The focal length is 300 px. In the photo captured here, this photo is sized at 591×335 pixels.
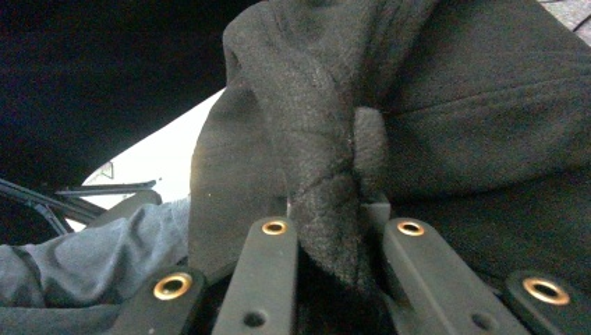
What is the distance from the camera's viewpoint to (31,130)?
1.200 metres

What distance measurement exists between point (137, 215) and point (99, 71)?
3.014 ft

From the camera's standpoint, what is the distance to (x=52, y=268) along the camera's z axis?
0.441 metres

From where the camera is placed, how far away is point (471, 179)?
0.159 m

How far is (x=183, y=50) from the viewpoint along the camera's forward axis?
1215 mm

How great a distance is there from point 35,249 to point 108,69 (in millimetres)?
902

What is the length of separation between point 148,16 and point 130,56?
7.15 inches

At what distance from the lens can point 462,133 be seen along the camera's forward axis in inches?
6.35

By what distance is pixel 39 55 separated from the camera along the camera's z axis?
100.2 cm

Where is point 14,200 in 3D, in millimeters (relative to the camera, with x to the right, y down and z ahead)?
(-1173, 139, 1260)

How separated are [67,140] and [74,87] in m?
0.297

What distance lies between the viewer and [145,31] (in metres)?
1.085

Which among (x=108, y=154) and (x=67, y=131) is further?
(x=108, y=154)

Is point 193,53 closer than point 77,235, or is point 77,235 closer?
point 77,235

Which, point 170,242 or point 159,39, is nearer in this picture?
point 170,242

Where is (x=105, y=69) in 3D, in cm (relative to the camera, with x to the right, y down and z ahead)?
(-71.4, -36.9, 113.2)

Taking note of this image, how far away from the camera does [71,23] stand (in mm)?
967
